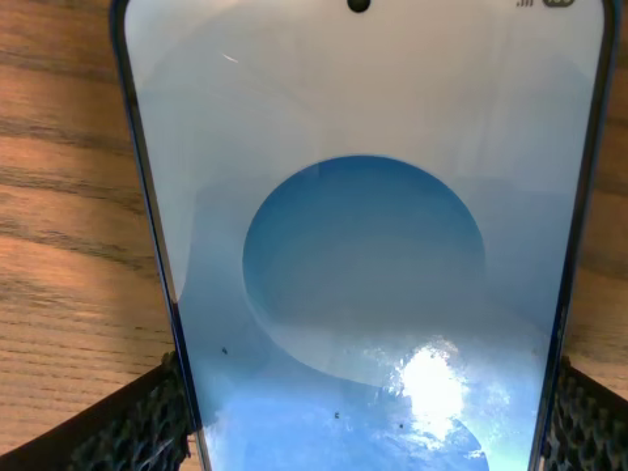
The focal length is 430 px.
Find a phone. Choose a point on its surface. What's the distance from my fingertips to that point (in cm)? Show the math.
Where the fingertips would meet: at (362, 386), depth ≈ 9.5 cm
Phone: at (365, 131), depth ≈ 6.7 cm
Ahead = object depth - fingertip depth = 6.7 - 9.5 = -2.8 cm
Right of the fingertips ≈ 0.1 cm
Down from the fingertips ≈ -5.0 cm
Distance = √(ahead² + right² + down²) = √((-2.8)² + 0.1² + (-5.0)²) = 5.7 cm
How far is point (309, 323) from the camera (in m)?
0.080
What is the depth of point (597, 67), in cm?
6.2
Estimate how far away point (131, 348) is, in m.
0.092
